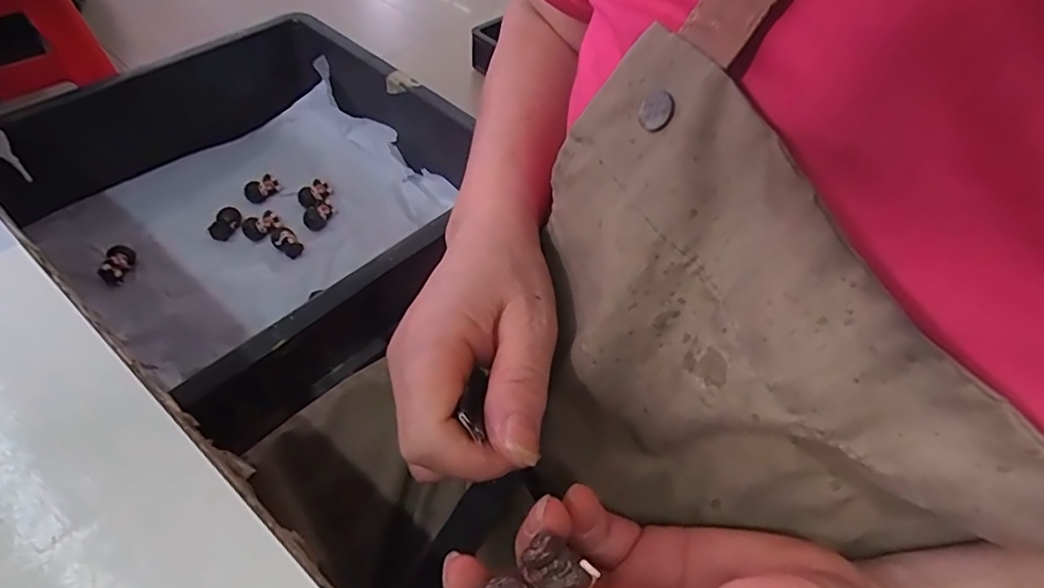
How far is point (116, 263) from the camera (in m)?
0.585
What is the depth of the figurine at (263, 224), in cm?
64.8
